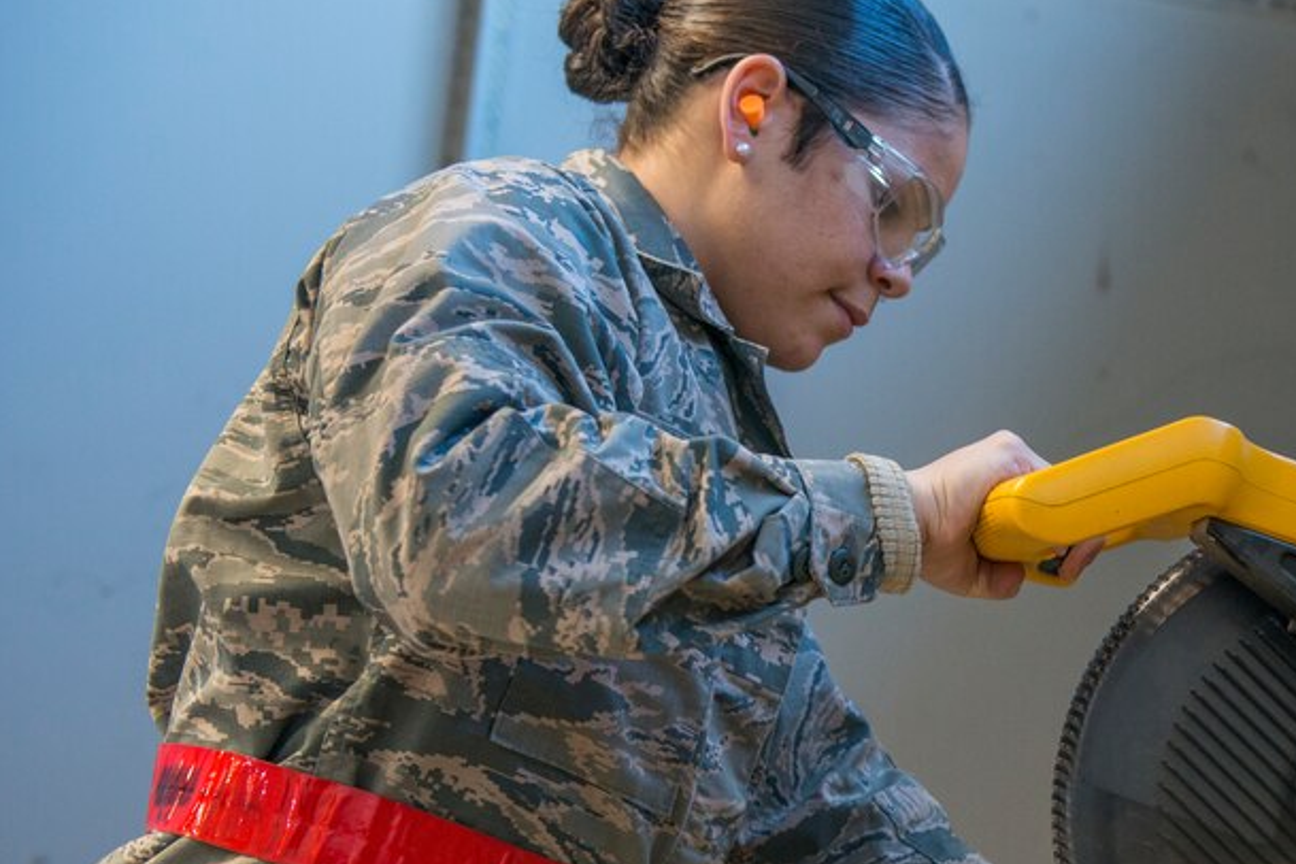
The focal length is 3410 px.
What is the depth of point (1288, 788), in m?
1.801
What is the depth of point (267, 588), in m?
1.831
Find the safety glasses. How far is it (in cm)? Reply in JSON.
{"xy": [886, 179], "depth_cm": 196.7}
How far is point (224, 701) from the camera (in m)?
1.833
